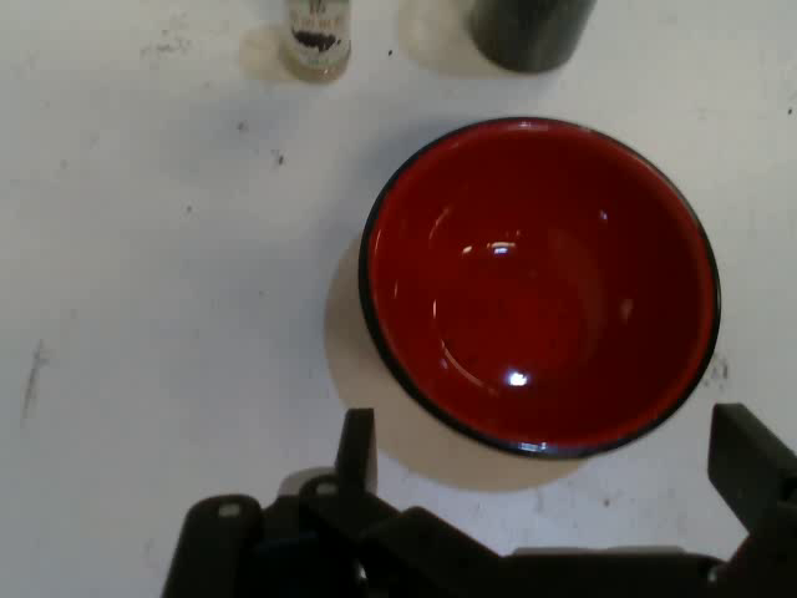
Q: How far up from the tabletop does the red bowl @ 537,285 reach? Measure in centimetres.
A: 6
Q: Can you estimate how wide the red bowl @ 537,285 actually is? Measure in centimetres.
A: 16
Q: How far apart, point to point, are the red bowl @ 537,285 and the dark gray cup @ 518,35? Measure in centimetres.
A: 14
